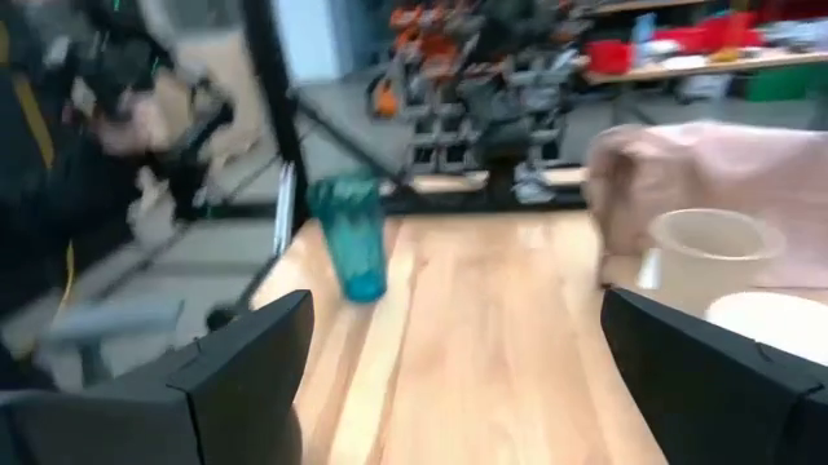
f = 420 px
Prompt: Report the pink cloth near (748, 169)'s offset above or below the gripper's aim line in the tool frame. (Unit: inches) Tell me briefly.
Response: Shift 1.1 inches down.

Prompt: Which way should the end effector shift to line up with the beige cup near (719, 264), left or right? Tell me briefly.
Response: The beige cup near (719, 264) lies to the gripper's right.

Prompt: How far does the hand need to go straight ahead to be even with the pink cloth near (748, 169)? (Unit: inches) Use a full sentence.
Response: For the fingertips to be even with the pink cloth near (748, 169), the arm must advance 12.0 inches.

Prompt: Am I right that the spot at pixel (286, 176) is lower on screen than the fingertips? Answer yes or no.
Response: No.

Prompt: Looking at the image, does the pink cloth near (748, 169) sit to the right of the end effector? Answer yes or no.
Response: yes

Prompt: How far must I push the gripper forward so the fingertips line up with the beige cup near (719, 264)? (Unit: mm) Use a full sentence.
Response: To be level with the beige cup near (719, 264), the gripper must still advance 177 millimetres.

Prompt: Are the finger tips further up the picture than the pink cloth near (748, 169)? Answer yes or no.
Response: No.

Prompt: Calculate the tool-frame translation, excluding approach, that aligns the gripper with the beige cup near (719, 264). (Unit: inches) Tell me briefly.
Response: Move 8.2 inches right and 2.7 inches down.

